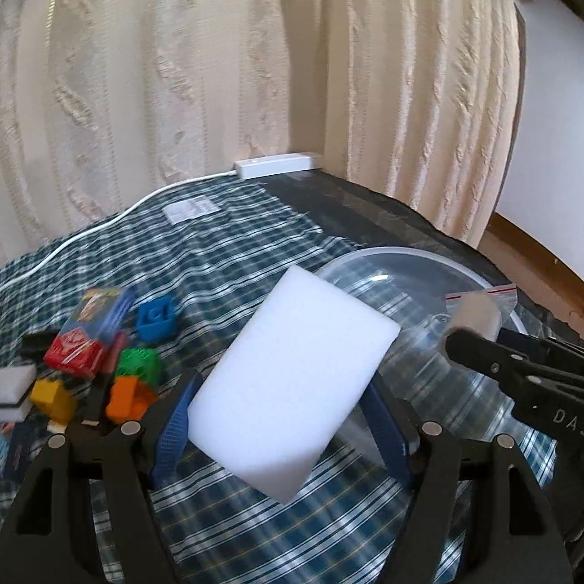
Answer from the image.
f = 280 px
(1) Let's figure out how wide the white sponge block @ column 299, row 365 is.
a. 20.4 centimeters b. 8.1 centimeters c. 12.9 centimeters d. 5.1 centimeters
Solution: d
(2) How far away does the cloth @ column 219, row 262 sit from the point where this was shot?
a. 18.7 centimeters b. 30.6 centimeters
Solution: b
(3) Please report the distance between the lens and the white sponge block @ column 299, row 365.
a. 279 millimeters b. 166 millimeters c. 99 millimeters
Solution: c
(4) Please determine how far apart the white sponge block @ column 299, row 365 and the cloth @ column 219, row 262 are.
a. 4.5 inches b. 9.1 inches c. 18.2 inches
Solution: b
